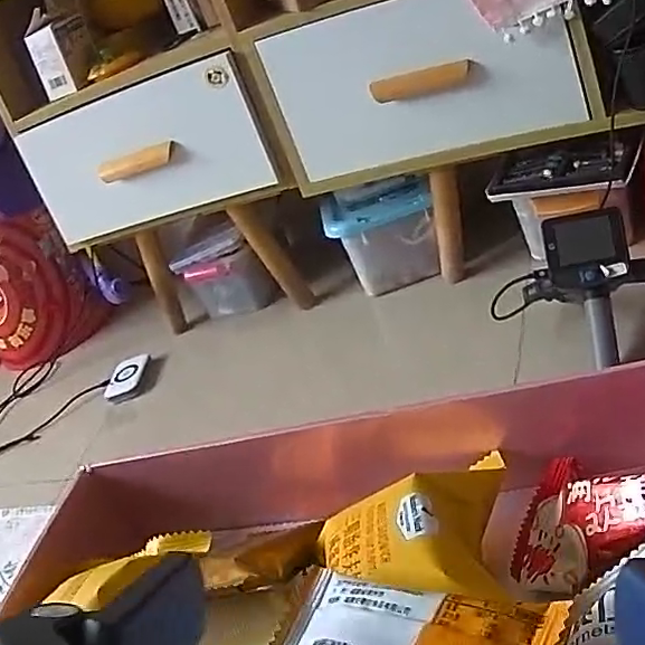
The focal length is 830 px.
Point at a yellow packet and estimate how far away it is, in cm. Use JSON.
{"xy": [418, 531], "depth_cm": 22.2}
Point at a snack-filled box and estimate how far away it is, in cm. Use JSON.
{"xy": [598, 420], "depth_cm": 27.4}
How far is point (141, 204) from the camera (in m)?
1.075
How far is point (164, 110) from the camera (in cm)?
98.5
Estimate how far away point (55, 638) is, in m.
0.086
